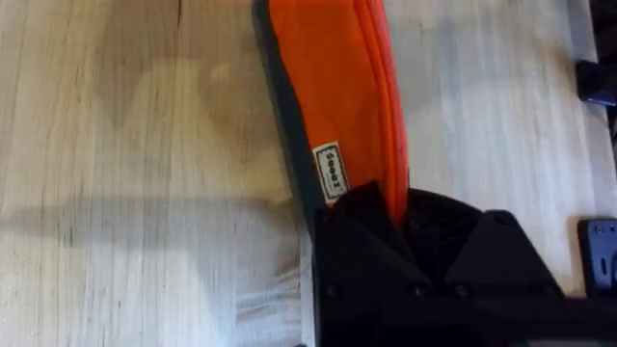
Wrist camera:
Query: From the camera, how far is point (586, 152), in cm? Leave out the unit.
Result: 38.3
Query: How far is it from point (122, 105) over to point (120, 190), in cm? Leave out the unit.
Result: 6.0
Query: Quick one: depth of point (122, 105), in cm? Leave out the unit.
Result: 24.4
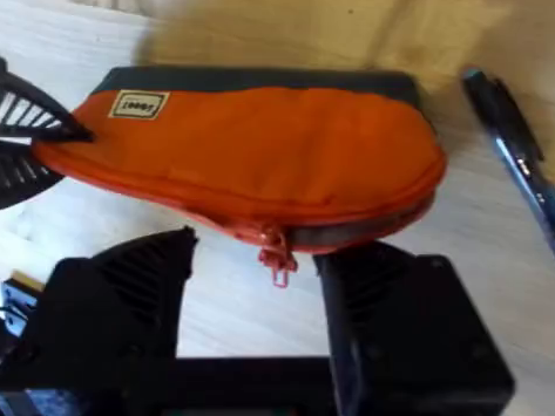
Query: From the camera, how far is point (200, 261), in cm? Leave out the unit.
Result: 34.1
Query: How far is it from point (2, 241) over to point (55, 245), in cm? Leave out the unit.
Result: 8.2
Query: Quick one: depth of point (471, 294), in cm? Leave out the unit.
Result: 26.8
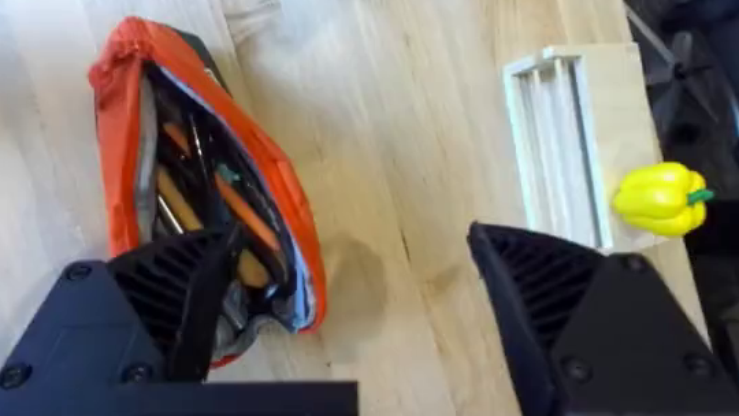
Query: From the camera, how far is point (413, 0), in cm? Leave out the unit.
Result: 44.3
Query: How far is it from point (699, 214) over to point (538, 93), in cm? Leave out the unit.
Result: 16.6
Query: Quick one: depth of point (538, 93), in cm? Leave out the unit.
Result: 47.0
